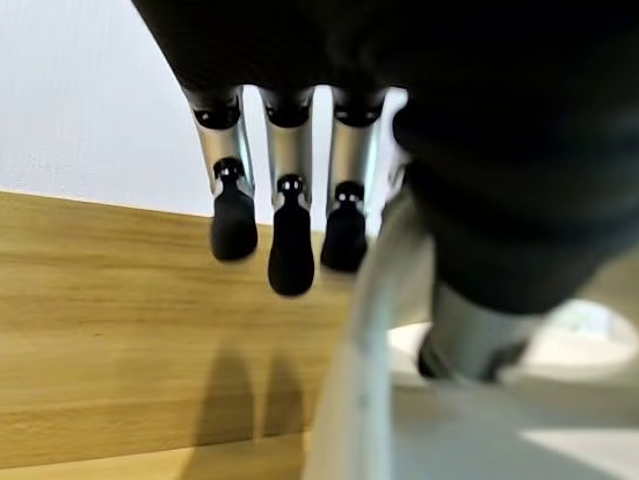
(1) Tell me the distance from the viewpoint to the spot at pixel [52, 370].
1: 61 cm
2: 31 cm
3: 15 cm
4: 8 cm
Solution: 4
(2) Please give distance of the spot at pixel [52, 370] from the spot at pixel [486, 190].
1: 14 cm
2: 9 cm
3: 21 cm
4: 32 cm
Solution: 2
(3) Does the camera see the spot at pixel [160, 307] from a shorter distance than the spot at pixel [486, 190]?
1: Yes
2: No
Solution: 2
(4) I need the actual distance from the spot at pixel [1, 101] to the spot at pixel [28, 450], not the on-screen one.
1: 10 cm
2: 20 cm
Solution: 1
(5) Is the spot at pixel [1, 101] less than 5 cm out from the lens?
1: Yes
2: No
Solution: 2
